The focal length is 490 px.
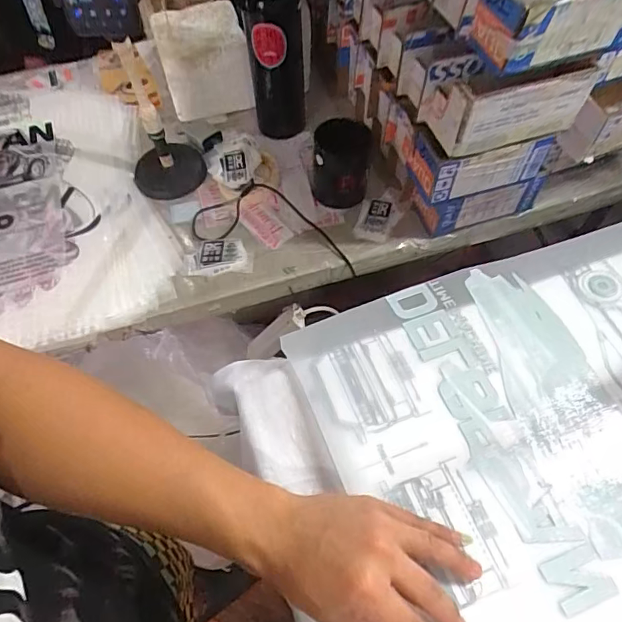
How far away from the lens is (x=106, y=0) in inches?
20.86

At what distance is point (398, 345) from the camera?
0.462m

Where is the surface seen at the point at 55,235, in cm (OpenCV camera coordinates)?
(-36.0, -10.6, 69.4)

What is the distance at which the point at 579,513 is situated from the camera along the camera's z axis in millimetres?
383

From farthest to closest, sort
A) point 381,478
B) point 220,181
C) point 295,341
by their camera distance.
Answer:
point 220,181 → point 295,341 → point 381,478

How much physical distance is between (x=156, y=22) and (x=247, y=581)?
44.96 inches

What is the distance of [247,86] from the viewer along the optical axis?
791 mm

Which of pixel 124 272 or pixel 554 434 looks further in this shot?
pixel 124 272

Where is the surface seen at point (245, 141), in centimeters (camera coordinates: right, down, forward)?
(-10.1, -26.2, 76.1)

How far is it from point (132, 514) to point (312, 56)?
29.57 inches

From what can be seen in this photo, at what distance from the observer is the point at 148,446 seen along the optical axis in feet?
1.071

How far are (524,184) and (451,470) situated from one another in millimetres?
412

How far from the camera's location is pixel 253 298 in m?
0.679

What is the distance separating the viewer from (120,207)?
2.434 feet

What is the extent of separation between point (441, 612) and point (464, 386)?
0.181 m

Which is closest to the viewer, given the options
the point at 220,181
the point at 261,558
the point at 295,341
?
the point at 261,558

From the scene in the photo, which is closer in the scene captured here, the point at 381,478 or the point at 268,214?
the point at 381,478

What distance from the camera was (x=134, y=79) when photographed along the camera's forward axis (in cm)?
69.5

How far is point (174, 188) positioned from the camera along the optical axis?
761mm

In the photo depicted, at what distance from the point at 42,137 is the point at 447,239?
678 millimetres

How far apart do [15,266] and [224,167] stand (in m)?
0.324

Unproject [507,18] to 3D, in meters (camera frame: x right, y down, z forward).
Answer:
(0.177, -0.263, 0.443)

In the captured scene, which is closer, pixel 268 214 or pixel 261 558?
pixel 261 558
